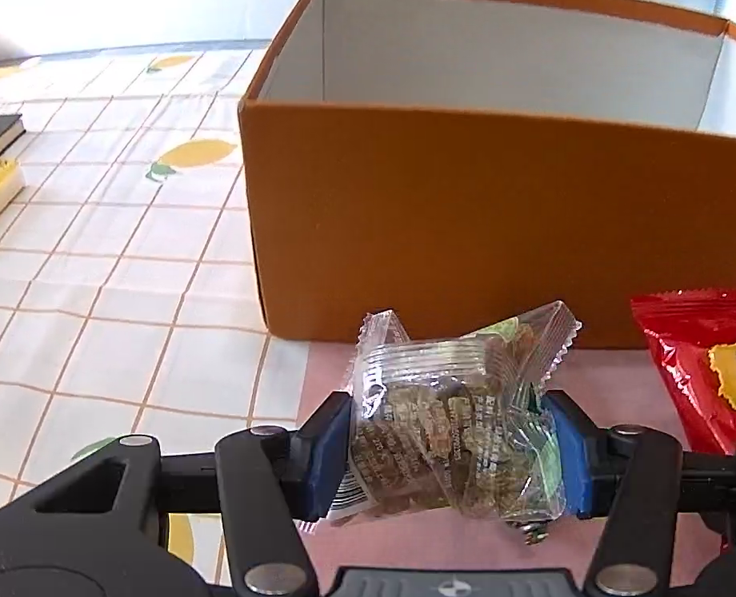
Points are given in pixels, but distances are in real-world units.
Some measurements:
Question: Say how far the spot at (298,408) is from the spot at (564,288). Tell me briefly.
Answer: About 11.8 centimetres, straight-line.

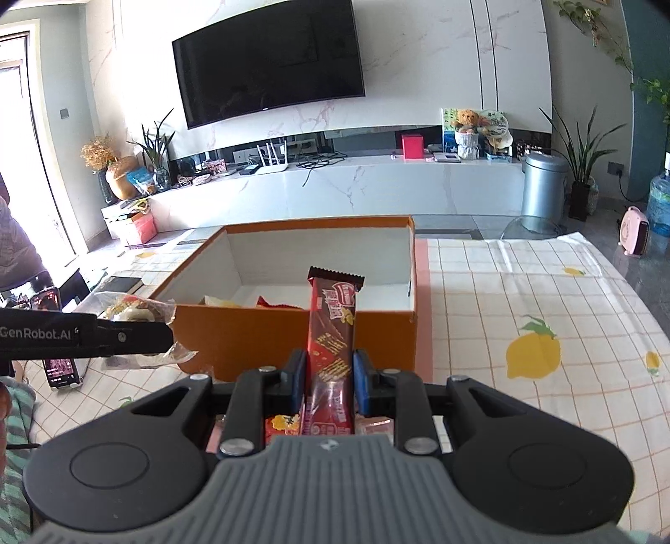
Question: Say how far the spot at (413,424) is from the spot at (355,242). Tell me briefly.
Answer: About 38.1 centimetres, straight-line.

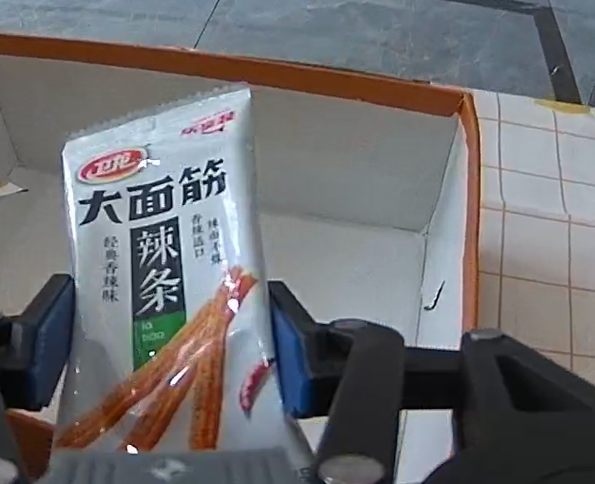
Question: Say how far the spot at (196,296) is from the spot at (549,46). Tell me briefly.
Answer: About 129.5 centimetres, straight-line.

